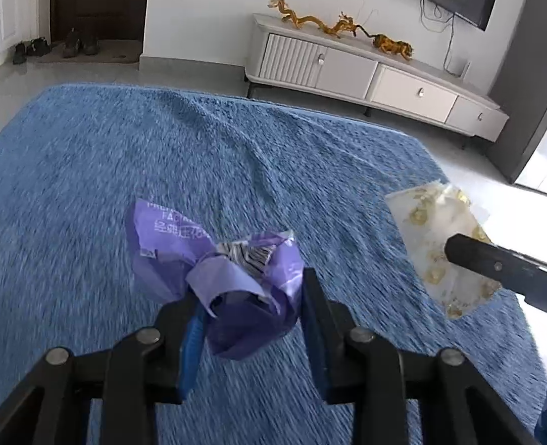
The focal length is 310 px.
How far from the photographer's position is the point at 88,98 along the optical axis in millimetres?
326

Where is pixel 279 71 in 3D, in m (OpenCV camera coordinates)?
(0.036, -0.715, 1.357)

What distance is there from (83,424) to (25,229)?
0.198 m

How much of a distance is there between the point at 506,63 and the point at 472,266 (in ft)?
8.118

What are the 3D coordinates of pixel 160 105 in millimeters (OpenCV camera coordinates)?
(-139, -144, 348)

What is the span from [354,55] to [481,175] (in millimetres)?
1111

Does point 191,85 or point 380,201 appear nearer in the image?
point 380,201

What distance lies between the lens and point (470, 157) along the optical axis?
1.782m

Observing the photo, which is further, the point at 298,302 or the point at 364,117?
the point at 364,117

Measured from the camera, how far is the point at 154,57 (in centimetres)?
147.6

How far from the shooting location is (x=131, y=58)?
61.86 inches

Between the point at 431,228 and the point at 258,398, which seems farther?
the point at 431,228

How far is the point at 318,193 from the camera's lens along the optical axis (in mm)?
304

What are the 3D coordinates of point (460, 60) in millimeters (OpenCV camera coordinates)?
(1306, -1064, 1629)

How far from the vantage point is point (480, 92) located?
166.4 cm

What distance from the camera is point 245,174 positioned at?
0.297m

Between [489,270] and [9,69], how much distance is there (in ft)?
7.851

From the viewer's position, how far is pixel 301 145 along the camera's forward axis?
36.0cm

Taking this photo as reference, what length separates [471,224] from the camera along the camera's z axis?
17.4 centimetres

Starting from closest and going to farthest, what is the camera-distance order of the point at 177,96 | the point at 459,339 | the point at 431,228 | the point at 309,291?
the point at 309,291, the point at 431,228, the point at 459,339, the point at 177,96

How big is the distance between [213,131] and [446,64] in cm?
204.1

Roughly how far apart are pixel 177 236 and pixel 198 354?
0.174ft

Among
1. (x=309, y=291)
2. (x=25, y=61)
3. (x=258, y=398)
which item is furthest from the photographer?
(x=25, y=61)
